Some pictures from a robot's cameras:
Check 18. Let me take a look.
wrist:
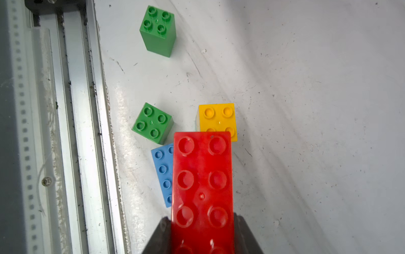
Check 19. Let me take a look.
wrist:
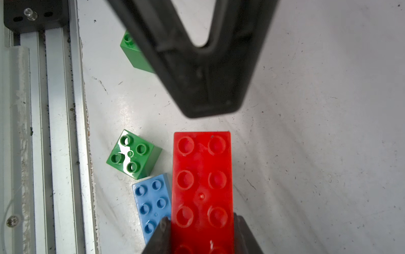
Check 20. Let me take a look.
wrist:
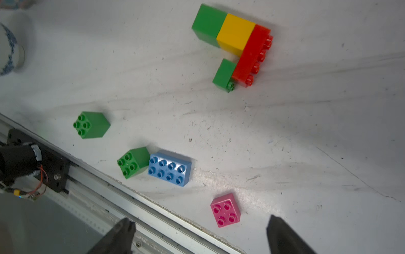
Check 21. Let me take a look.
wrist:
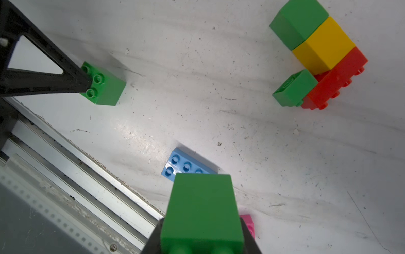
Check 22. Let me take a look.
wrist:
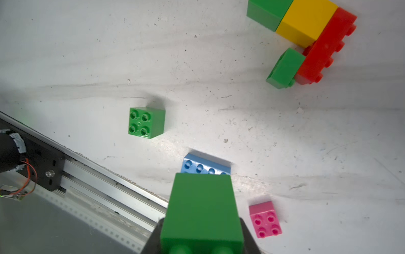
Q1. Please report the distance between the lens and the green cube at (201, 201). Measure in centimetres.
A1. 7.9

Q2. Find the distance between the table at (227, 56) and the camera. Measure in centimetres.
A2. 21.7

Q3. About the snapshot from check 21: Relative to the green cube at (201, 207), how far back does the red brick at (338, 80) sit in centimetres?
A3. 10.0

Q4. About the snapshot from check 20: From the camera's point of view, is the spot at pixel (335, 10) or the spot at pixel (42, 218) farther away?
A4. spot at pixel (42, 218)

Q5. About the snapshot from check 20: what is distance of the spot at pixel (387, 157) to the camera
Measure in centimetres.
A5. 19.7

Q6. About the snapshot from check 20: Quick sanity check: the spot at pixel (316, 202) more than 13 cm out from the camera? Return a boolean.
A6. True

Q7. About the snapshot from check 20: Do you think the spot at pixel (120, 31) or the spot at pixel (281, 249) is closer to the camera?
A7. spot at pixel (281, 249)

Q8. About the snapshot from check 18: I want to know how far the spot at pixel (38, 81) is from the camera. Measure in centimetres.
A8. 21.3

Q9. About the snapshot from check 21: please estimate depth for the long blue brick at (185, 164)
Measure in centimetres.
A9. 20.0

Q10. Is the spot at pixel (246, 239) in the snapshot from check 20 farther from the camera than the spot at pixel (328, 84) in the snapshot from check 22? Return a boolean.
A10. True

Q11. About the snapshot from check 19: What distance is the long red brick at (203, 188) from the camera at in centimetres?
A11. 8.7

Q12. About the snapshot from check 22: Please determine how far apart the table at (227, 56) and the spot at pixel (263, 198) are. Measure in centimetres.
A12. 18.0

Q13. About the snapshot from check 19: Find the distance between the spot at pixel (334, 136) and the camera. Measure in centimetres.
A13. 20.2

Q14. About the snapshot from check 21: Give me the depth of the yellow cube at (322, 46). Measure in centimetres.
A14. 17.5

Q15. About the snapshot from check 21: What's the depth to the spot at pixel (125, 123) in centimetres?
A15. 22.3

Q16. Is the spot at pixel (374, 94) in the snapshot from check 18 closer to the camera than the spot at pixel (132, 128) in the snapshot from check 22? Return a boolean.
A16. False

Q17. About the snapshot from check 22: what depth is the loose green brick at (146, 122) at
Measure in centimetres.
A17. 20.6

